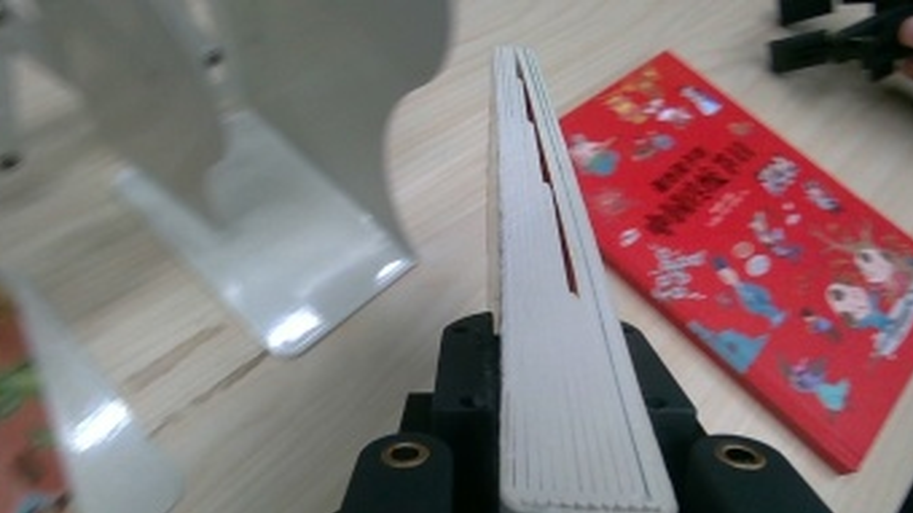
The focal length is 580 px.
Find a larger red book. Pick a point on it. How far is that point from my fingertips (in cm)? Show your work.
Where the fingertips would meet: pixel (539, 355), depth ≈ 11.2 cm
Larger red book: pixel (804, 288), depth ≈ 32.7 cm
Ahead = object depth − fingertip depth = 32.7 − 11.2 = 21.5 cm
Right of the fingertips ≈ 17.1 cm
Down from the fingertips ≈ -2.5 cm
Total distance = √(ahead² + right² + down²) = √(21.5² + 17.1² + (-2.5)²) = 27.6 cm
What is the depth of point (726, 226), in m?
0.338
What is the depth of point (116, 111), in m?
0.248
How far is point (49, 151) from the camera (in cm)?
29.1
